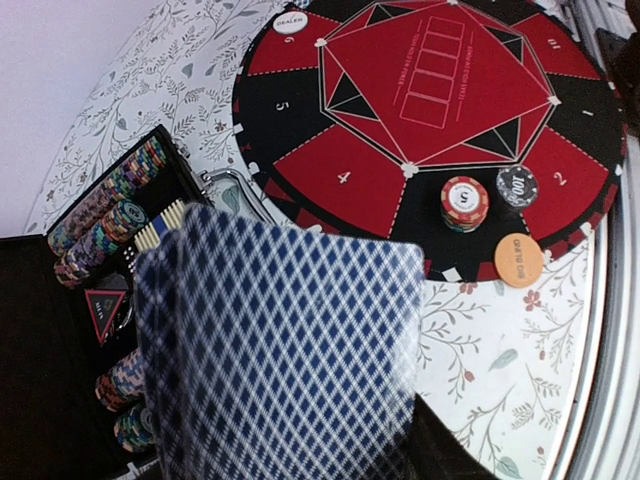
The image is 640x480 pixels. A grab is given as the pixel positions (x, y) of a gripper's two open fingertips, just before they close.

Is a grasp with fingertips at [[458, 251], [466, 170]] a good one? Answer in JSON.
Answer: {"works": true}

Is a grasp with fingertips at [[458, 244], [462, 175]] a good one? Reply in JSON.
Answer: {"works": true}

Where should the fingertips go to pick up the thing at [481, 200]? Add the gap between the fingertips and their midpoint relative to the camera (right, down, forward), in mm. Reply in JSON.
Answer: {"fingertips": [[444, 175], [474, 245]], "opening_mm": 70, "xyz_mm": [124, -23, 281]}

